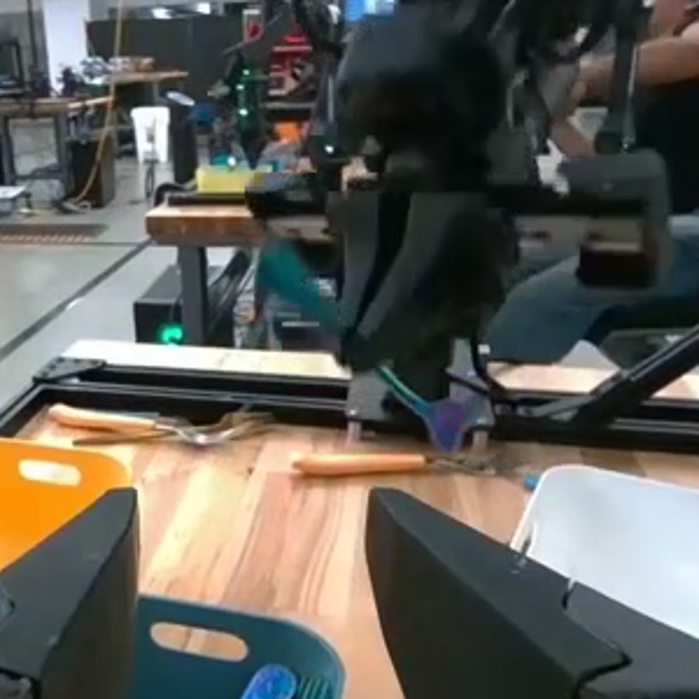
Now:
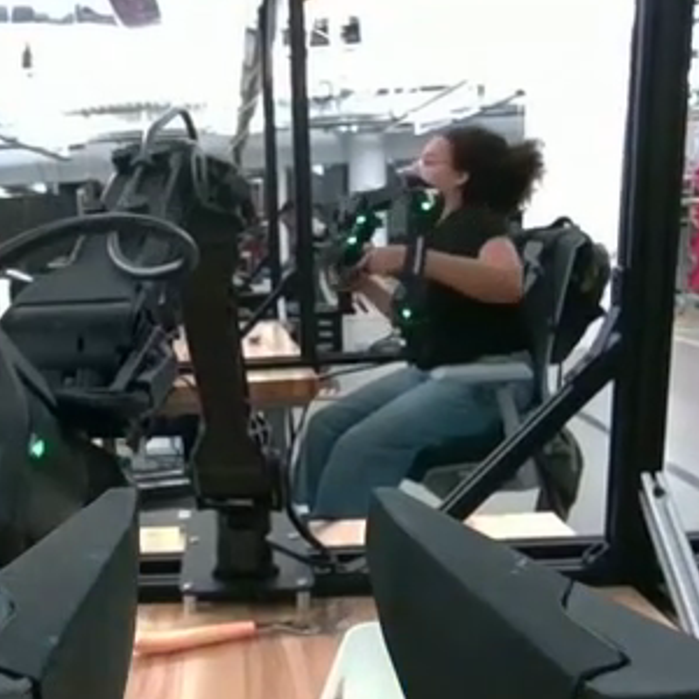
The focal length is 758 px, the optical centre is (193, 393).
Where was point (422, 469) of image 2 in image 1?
[604, 330]
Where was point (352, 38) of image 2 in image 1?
out of view
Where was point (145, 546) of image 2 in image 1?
[308, 370]
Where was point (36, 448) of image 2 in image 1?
moved
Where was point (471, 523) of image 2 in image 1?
[683, 381]
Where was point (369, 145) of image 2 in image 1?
out of view
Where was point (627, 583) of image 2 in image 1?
out of view
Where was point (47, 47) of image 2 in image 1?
out of view
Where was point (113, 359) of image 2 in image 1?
moved
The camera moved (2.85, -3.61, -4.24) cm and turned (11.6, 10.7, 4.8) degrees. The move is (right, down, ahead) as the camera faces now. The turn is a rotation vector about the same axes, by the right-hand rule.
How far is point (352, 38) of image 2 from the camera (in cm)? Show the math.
Match in image 1: out of view, so can't triangulate
Depth by eye ~ 480.9 cm
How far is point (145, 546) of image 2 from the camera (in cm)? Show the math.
Match in image 1: (308, 370)
Lens distortion: small
With the camera's turn undone = (308, 370) rotated by (-11.6, -10.7, -4.8) degrees = (170, 521)
Parallax in x = 170 - 145 = 25 px
Pixels from centre = 170 - 193 = -23 px
Depth = (focal length * move right - pixels from centre * move ahead) / parallax = (758 * 2.85 - (-23) * (-4.24)) / 25 = (2160.3 - 97.52) / 25 = 2062.78 / 25 = 82.5 cm
